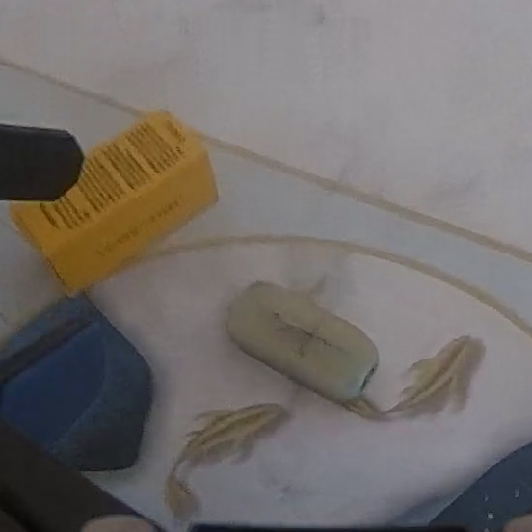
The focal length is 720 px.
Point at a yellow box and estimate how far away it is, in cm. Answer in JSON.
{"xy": [146, 183], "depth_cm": 25.0}
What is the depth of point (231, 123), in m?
0.31
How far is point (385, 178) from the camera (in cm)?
28.8
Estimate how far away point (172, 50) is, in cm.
34.3
